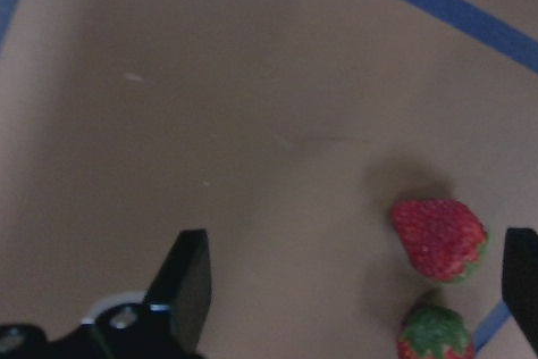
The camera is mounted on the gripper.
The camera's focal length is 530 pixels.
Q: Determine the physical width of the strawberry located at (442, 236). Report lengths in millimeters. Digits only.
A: 31
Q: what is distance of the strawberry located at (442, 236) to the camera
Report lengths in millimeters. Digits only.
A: 195
